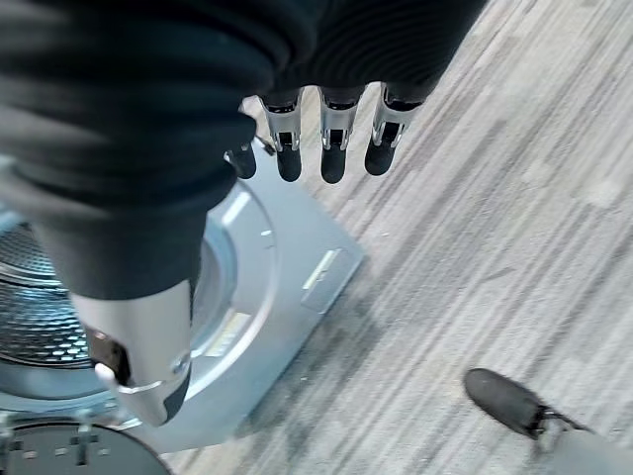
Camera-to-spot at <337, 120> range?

Roughly 14 centimetres from the viewpoint.

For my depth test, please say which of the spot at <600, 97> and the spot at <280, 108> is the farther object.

The spot at <600, 97> is the farther one.

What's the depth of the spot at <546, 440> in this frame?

About 47 centimetres.

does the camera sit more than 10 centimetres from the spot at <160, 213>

no

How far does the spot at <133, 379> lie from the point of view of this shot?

It's 7 centimetres away.

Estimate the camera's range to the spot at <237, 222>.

I'd estimate 43 centimetres.

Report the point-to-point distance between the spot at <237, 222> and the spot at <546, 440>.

Around 57 centimetres, point to point.

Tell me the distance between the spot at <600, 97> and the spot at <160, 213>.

Close to 87 centimetres.

